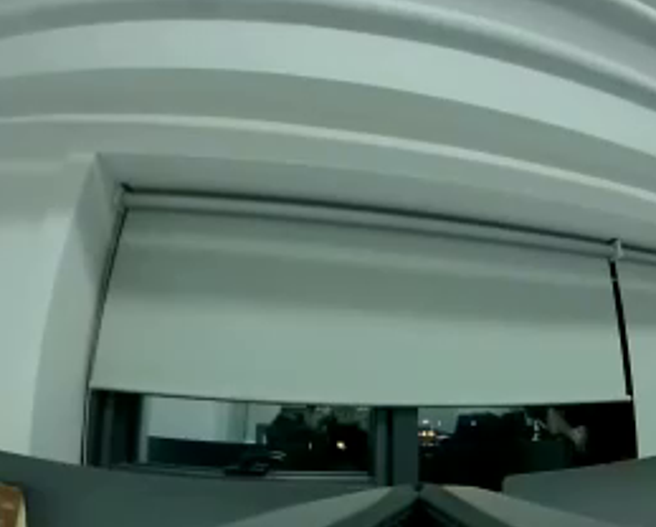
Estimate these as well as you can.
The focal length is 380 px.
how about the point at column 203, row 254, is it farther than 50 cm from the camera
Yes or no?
Yes.

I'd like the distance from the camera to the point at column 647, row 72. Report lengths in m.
Approx. 0.803 m.

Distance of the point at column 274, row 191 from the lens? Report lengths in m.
Approx. 1.171 m.

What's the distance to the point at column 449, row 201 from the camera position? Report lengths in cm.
Approx. 112.2 cm.

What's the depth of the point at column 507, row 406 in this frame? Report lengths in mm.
Approx. 1006 mm.

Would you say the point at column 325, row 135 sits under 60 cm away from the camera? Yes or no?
No.

